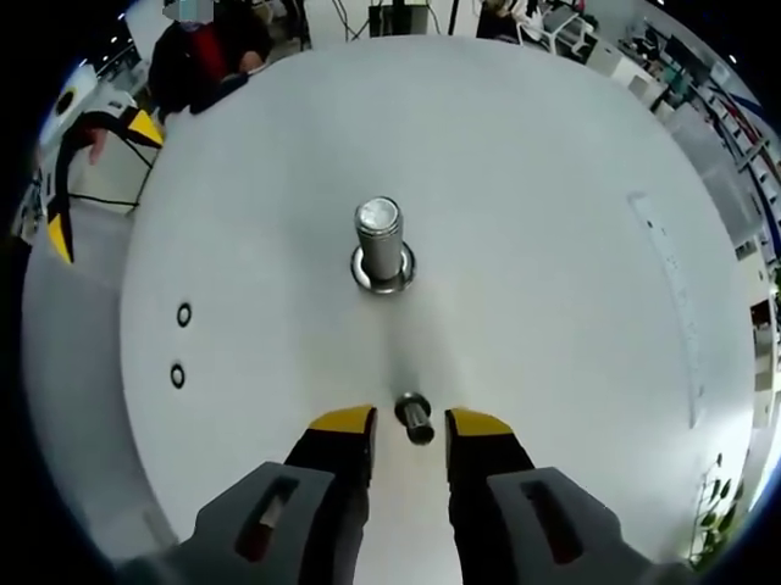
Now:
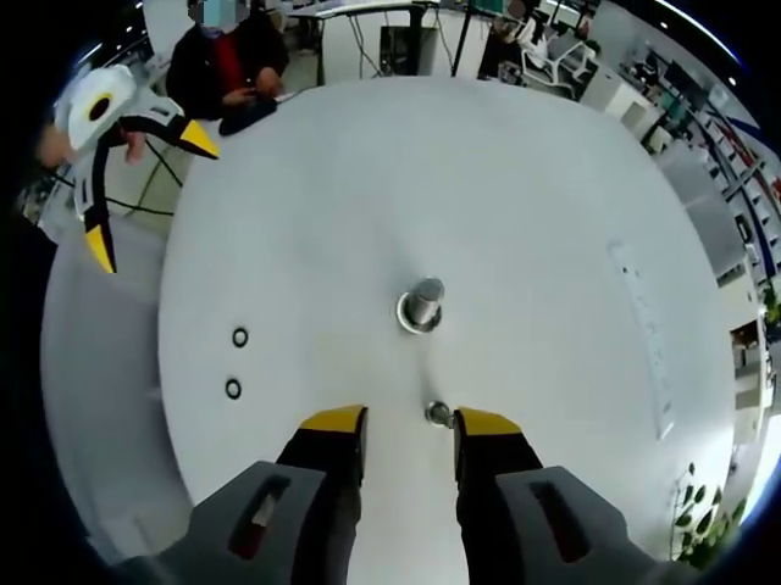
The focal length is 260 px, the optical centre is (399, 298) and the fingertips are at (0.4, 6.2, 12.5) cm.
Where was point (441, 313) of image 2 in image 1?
[415, 269]
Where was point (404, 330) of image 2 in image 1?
[367, 293]
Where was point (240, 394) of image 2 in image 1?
[184, 382]
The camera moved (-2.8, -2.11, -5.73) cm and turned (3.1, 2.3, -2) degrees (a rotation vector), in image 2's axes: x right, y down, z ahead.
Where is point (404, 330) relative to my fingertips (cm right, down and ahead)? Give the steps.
Same point in image 1: (367, 293)
Lens distortion: small
Corrected for the turn = (367, 293) rotated by (-3.1, -2.3, 2) degrees = (356, 306)
Shift in x = 356 − 404 = -48 px
Pixels from centre = 356 − 399 = -43 px
Depth = (focal length × move right − pixels from centre × move ahead) / shift = (260 × (-2.8) − (-43) × (-5.73)) / (-48) = (-728 − 246.39) / (-48) = -974.39 / (-48) = 20.3 cm
Right of the camera = (x − centre x) × depth / focal length = (404 − 399) × 20.3 / 260 = 0.4 cm
Down from the camera = (y − centre y) × depth / focal length = (330 − 298) × 20.3 / 260 = 2.5 cm
Offset = (right, down, depth) − fingertips = (0.4, 2.5, 20.3) − (0.4, 6.2, 12.5) = (0.0, -3.7, 7.8) cm
Between the fingers? no
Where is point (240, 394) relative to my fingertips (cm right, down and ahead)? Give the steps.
Same point in image 1: (184, 382)
Lens distortion: too large to triangulate
Depth ≈ 18.4 cm
Right of the camera ≈ -13.9 cm
Down from the camera ≈ 8.4 cm
Offset = (right, down, depth) − fingertips = (-13.9, 8.4, 18.4) − (0.4, 6.2, 12.5) = (-14.3, 2.2, 5.9) cm
Between the fingers? no
